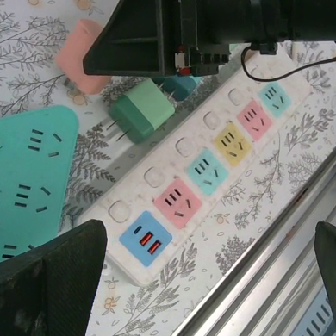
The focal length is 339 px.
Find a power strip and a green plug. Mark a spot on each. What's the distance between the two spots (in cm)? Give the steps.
Power strip: pixel (201, 171), depth ~ 31.2 cm
Green plug: pixel (140, 111), depth ~ 29.6 cm
Gap across the image ~ 7.4 cm
Depth gap = 31.2 - 29.6 = 1.6 cm
Straight-line distance = sqrt(gap across the image**2 + depth gap**2) = sqrt(7.4**2 + 1.6**2) = 7.6 cm
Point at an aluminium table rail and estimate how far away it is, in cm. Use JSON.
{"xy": [278, 262], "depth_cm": 37.7}
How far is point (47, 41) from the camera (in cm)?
29.4
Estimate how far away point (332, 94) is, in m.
0.466
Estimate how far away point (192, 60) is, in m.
0.219
